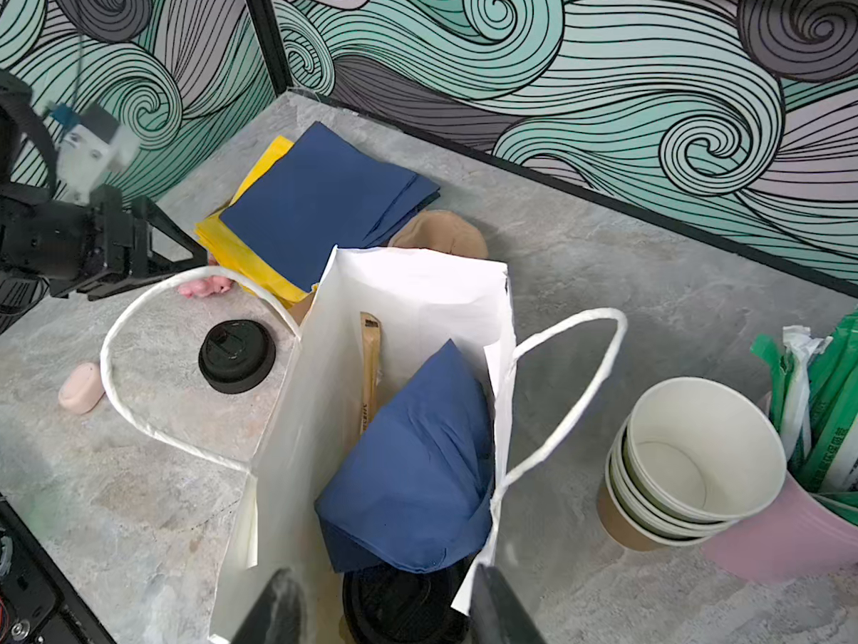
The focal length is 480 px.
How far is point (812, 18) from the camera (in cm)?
44.5
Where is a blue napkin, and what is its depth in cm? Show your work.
Location: (327, 199)
Opposite edges: (268, 263), (375, 159)
Span in the image = √((375 - 268)² + (263 - 159)²) = 149 px
Actual span ≈ 20.0 cm
Distance = focal length · actual span / span in the image = 480 · 20.0 / 149 = 64.4 cm
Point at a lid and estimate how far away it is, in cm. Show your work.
Location: (236, 356)
Opposite edges: (199, 356), (274, 356)
Span in the image = 274 - 199 = 75 px
Actual span ≈ 8.9 cm
Distance = focal length · actual span / span in the image = 480 · 8.9 / 75 = 57.0 cm
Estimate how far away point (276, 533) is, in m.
0.265
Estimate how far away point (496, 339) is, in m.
0.314
